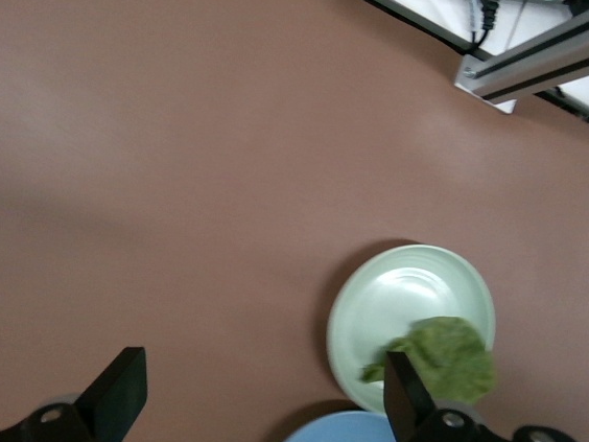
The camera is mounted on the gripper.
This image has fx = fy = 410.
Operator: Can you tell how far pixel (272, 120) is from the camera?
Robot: 43 cm
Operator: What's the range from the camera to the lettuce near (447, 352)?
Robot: 47 cm
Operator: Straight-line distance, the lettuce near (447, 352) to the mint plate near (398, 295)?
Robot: 9 cm
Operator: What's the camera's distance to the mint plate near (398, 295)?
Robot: 47 cm
